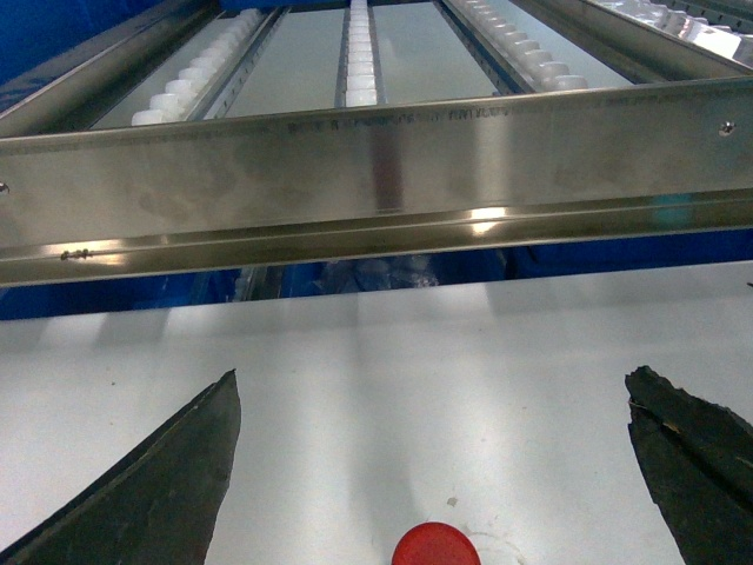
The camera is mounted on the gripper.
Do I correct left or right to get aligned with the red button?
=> Right.
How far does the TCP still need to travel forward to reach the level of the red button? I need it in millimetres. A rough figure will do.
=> 46 mm.
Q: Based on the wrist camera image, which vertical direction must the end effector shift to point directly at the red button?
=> Down.
